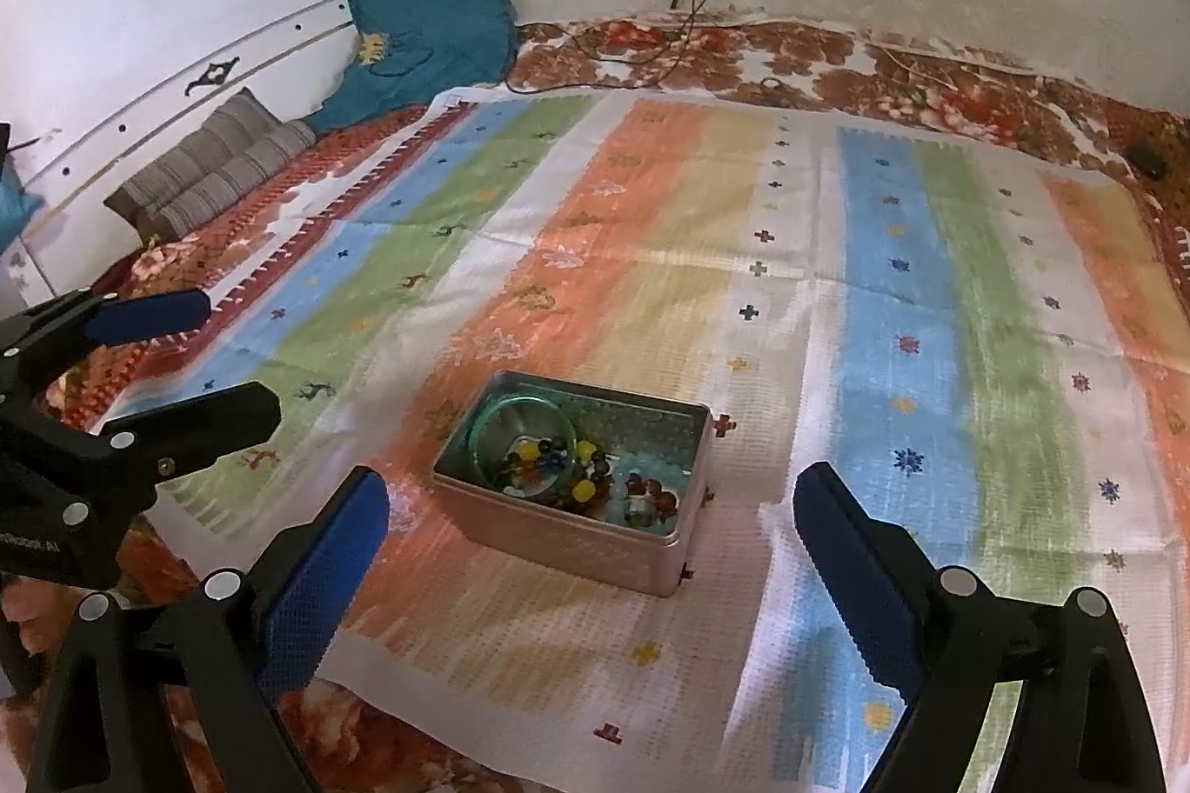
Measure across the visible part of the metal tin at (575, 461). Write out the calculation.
True size ≈ 11.2 cm
Opposite edges: (549, 568), (594, 386)
Size in pixels = √((594 - 549)² + (568 - 386)²) = 187 px
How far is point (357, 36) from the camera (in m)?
1.089
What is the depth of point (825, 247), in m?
0.488
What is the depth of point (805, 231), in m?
0.509
